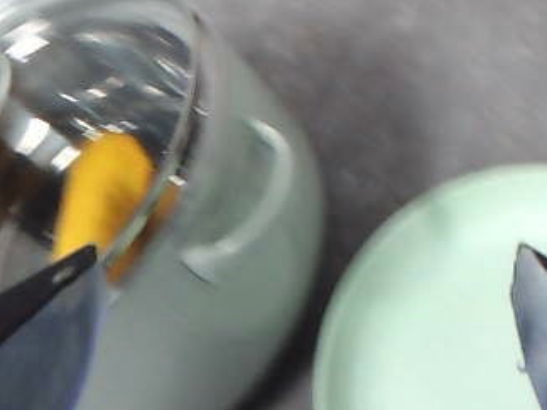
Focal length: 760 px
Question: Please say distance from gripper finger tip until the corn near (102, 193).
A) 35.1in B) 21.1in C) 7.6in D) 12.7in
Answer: D) 12.7in

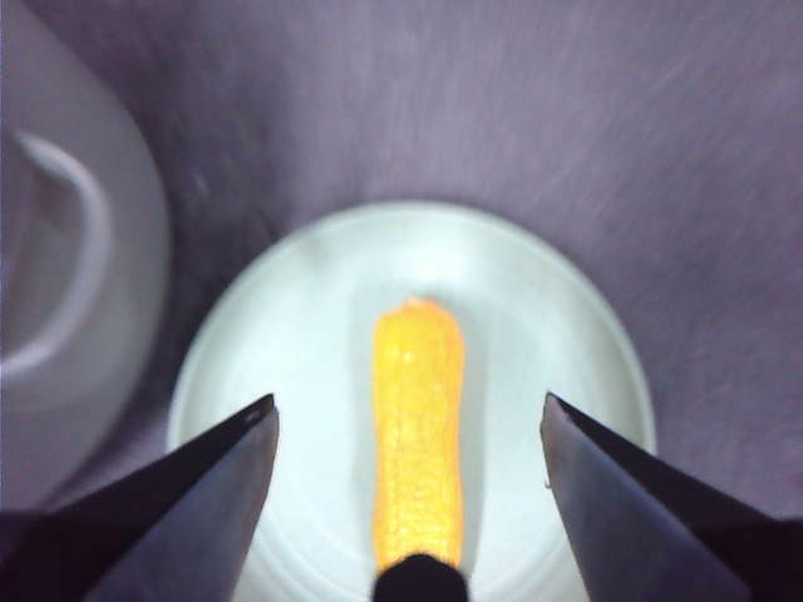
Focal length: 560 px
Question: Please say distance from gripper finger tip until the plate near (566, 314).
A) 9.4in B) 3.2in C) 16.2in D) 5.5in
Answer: D) 5.5in

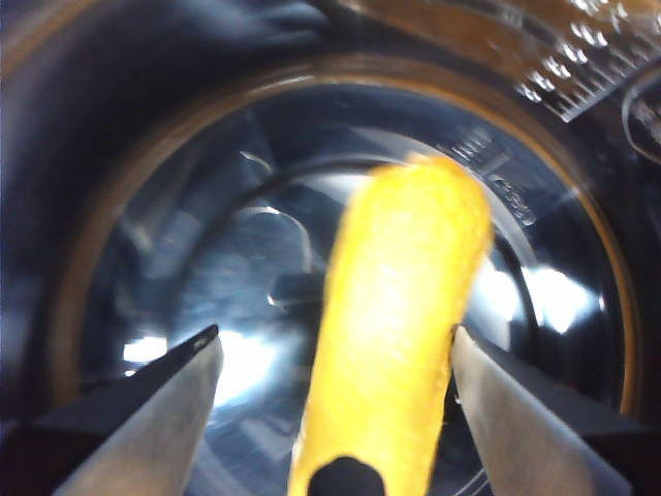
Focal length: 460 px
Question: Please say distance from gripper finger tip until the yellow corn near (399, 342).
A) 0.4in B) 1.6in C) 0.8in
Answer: C) 0.8in

